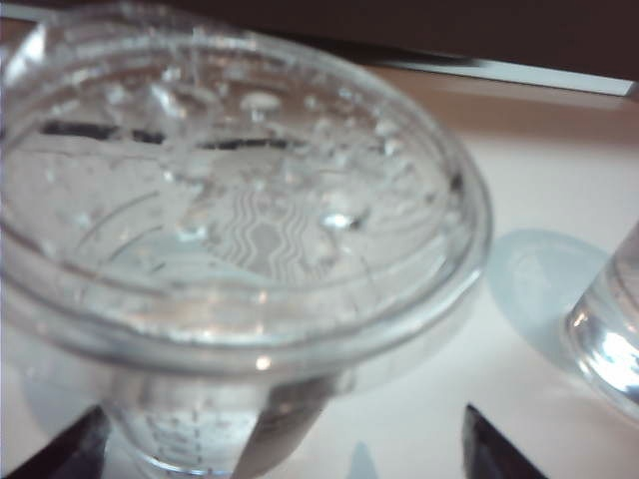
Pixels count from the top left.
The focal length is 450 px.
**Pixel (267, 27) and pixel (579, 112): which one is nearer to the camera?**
pixel (267, 27)

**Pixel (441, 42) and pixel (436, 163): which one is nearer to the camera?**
pixel (436, 163)

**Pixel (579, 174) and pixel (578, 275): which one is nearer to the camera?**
pixel (578, 275)

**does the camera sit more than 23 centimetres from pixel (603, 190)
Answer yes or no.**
yes

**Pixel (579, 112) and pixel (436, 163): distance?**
20.8 centimetres

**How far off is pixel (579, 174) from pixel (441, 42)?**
15.6 centimetres

